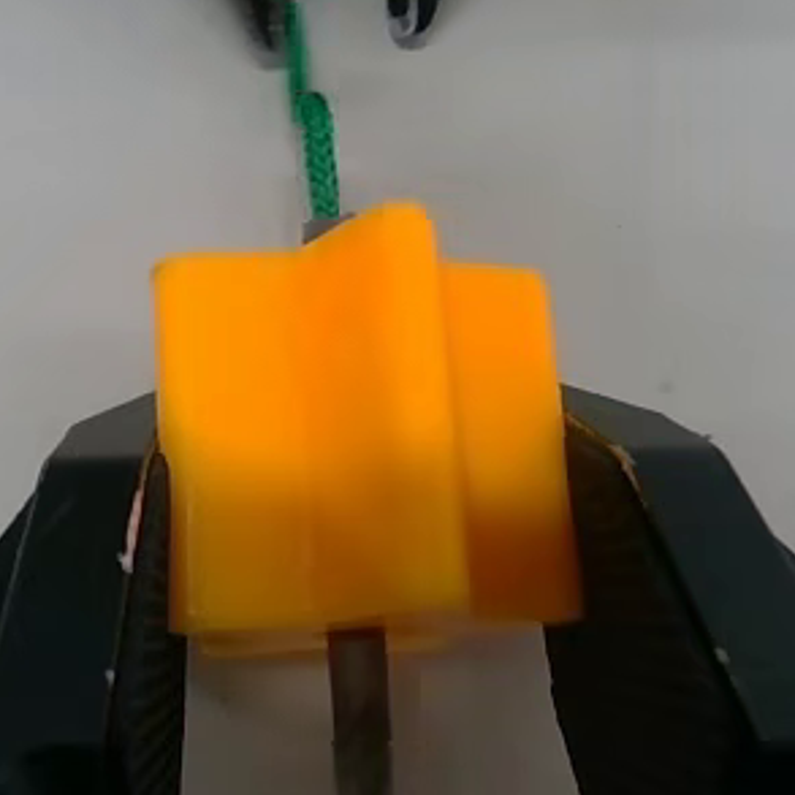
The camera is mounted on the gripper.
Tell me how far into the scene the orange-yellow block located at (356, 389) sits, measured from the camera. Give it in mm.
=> 79 mm
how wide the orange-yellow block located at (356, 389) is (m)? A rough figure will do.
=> 0.03 m
